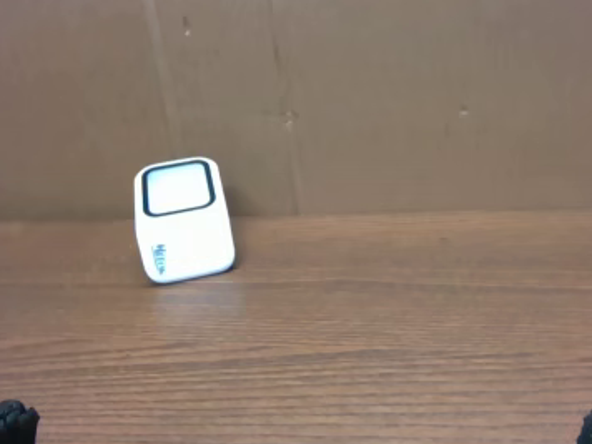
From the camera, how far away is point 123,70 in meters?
0.645

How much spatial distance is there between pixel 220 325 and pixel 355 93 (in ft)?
0.955

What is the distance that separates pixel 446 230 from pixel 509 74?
0.172 meters

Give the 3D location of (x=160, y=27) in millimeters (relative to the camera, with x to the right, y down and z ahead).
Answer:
(-150, -217, 612)

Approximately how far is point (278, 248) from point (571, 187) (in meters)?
0.325

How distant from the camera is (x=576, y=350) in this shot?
0.373 meters

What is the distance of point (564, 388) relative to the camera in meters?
0.341

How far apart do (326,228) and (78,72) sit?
0.352 metres

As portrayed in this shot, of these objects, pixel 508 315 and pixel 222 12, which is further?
pixel 222 12

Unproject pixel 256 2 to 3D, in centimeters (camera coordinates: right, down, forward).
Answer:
(-4.0, -23.1, 57.5)

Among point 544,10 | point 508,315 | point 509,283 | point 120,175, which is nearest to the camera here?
point 508,315

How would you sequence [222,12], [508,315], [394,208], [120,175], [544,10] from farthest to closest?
[120,175], [394,208], [222,12], [544,10], [508,315]

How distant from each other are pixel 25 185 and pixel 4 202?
5.2 centimetres

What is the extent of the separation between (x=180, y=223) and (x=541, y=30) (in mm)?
399

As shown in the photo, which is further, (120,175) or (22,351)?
(120,175)

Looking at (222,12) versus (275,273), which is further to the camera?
(222,12)

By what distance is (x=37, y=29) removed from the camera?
651mm

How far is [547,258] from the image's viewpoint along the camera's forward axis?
1.619 feet

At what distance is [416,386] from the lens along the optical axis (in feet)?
1.186

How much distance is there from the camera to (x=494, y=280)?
46.9 cm

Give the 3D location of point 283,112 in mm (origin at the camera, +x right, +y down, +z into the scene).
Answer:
(-13, -125, 618)

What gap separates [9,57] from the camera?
67.5cm

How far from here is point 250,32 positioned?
0.589m
